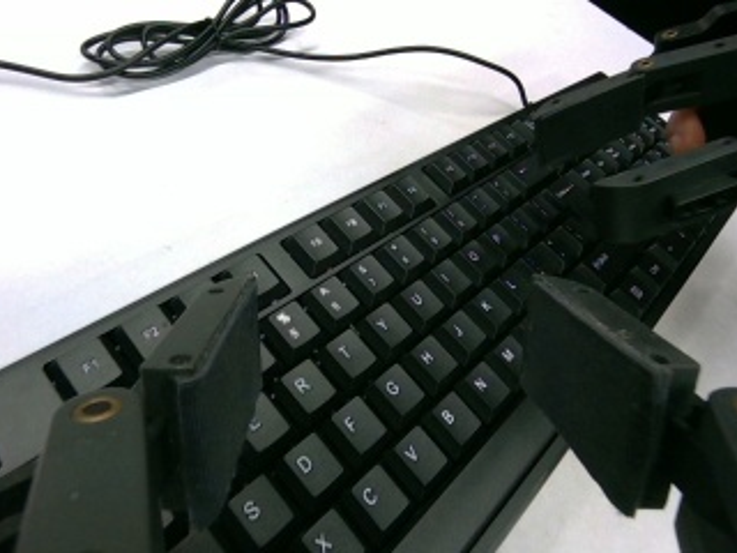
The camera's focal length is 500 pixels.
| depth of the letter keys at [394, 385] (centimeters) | 16.3 |
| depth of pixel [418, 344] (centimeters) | 17.9 |
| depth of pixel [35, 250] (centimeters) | 17.3 |
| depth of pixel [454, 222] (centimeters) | 21.6 |
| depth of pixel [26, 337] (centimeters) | 15.5 |
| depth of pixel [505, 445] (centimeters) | 16.6 |
